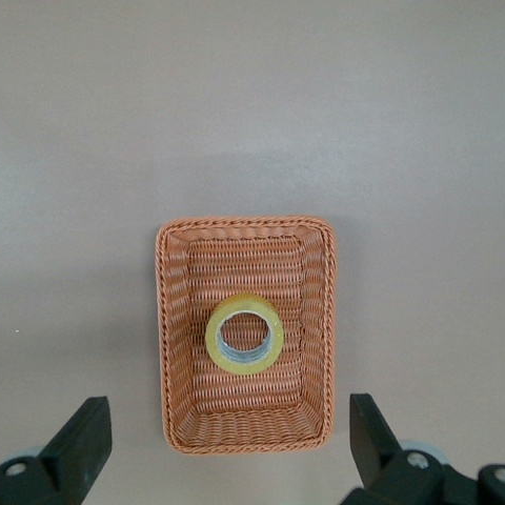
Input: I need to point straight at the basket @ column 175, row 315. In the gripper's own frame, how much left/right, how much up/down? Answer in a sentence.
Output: To line the gripper up with the basket @ column 175, row 315 in its own frame, it should move 10.2 centimetres to the left and 7.4 centimetres down.
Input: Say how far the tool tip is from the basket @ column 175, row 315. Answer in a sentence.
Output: Measured at the fingertips, my distance to the basket @ column 175, row 315 is 42.8 centimetres.
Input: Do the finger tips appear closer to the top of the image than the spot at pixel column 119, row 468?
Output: Yes.
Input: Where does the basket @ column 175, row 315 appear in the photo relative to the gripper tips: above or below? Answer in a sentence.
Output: The basket @ column 175, row 315 appears above the gripper tips in the photo.
